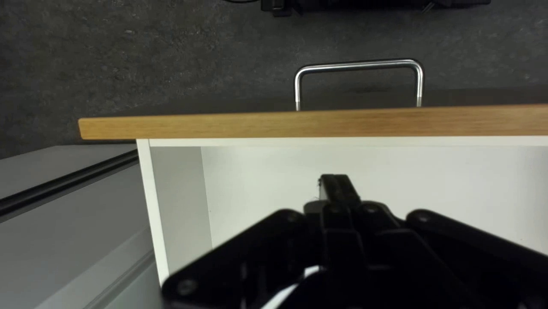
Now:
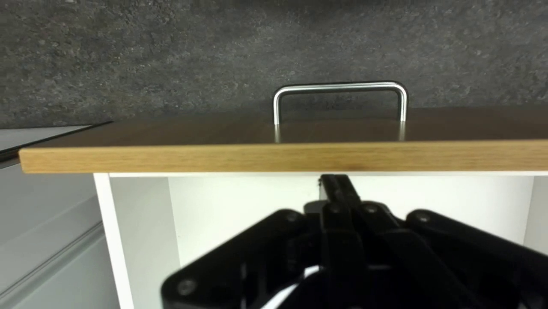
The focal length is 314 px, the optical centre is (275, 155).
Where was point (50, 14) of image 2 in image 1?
[112, 43]
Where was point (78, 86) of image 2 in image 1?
[134, 106]
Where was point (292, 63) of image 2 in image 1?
[329, 87]
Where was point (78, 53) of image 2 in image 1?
[134, 78]
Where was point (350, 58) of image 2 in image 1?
[388, 82]
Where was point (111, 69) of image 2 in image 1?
[162, 92]
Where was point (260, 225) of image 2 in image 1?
on the gripper
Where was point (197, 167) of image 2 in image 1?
moved
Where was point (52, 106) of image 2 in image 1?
hidden
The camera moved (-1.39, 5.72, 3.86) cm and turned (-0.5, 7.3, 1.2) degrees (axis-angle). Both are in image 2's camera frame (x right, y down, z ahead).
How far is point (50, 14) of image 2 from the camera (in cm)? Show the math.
Same point in image 1: (112, 43)
Lens distortion: small
Corrected for the turn = (112, 43) rotated by (0.5, -7.3, -1.2) degrees = (54, 35)
Shift in y = 35 - 14 = 21 px
Pixels from centre = 35 - 155 = -120 px
Depth = (focal length * move down - pixels from centre * move ahead) / shift = (314 * 5.72 - (-120) * 3.86) / 21 = (1796.08 - (-463.2)) / 21 = 2259.28 / 21 = 107.6 cm
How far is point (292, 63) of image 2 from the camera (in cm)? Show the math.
Same point in image 1: (329, 87)
Lens distortion: small
Corrected for the turn = (329, 87) rotated by (0.5, -7.3, -1.2) degrees = (287, 84)
Shift in y = 84 - 63 = 21 px
Pixels from centre = 84 - 155 = -71 px
Depth = (focal length * move down - pixels from centre * move ahead) / shift = (314 * 5.72 - (-71) * 3.86) / 21 = (1796.08 - (-274.06)) / 21 = 2070.14 / 21 = 98.6 cm
